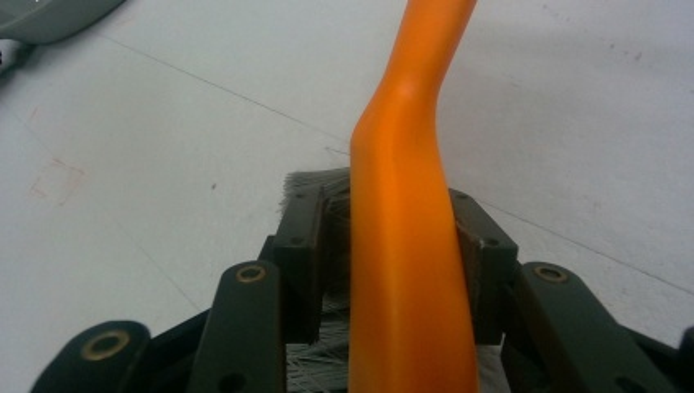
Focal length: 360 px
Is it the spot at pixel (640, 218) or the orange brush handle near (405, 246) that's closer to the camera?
orange brush handle near (405, 246)
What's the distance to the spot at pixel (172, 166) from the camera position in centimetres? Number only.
18.9
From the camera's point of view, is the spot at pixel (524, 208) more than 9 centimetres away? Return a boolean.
true
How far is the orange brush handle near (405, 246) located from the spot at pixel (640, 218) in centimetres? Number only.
8.0
